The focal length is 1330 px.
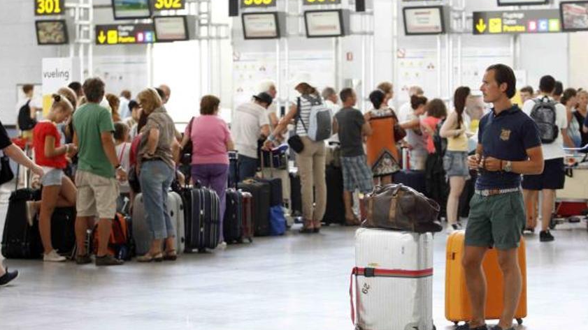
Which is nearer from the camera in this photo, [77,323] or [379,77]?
[77,323]

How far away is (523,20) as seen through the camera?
23604 millimetres

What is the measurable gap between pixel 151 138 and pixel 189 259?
4.59 feet

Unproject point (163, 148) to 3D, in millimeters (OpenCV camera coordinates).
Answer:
(-1222, -158, 12461)

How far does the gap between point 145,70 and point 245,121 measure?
481 inches

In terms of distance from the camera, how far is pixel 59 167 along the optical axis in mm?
12477

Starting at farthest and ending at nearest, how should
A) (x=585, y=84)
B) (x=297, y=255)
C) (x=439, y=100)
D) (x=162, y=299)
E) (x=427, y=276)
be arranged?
1. (x=585, y=84)
2. (x=439, y=100)
3. (x=297, y=255)
4. (x=162, y=299)
5. (x=427, y=276)

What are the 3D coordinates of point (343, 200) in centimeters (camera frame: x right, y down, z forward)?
(62, 45, 1666)

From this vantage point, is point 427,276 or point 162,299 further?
point 162,299

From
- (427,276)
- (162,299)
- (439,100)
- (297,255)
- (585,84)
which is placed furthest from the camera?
(585,84)

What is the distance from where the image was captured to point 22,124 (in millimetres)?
24047

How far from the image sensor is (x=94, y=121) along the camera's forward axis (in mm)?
12070

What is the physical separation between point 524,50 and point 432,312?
54.0ft

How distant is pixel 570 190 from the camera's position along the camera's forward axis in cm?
1659

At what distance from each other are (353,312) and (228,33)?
18967mm

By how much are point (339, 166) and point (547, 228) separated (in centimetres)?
328

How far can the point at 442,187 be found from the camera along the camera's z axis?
55.5 ft

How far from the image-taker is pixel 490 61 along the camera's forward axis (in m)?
25.0

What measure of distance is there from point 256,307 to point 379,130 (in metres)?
6.96

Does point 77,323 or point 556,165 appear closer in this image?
point 77,323

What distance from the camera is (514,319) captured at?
884 cm

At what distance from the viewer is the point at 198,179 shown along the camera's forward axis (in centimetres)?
1382

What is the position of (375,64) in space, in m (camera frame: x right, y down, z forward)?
(1.58, -1.95, 25.62)
